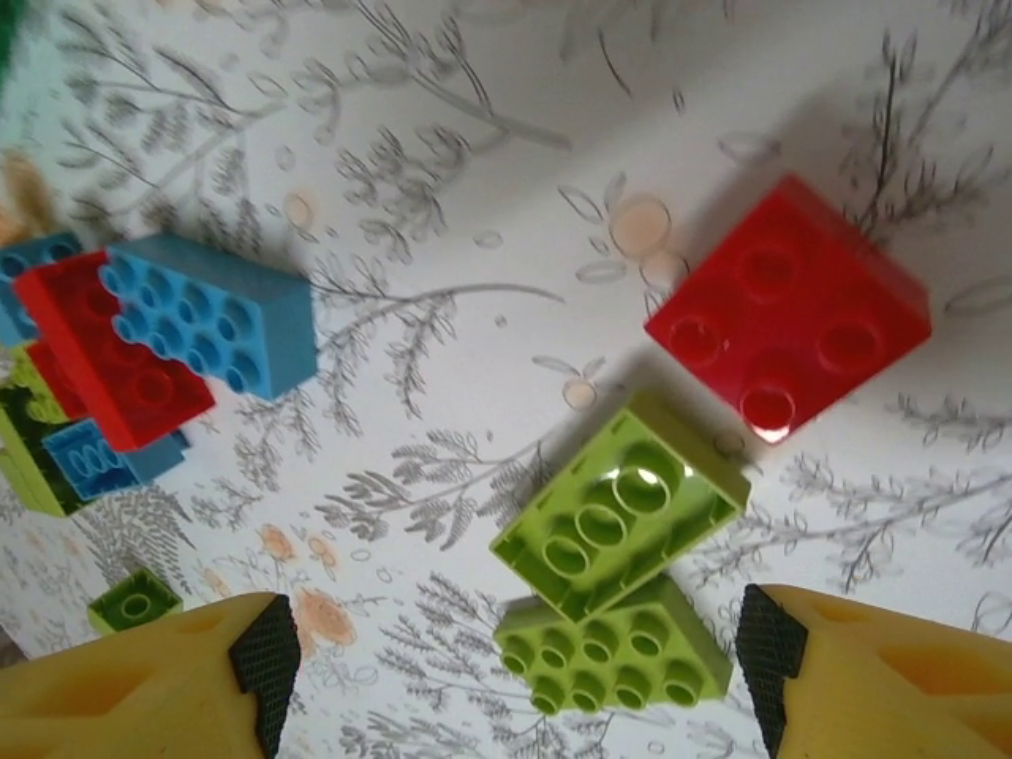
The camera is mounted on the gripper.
Measured from the camera, the red lego near (796, 312) is 9.4 cm away.
A gripper closing on the blue brick near (215, 312) needs an opening of about 3.6 cm.
Ranking the blue brick near (215, 312) and the lime green lego near (649, 489) by depth, the farther comes out as the blue brick.
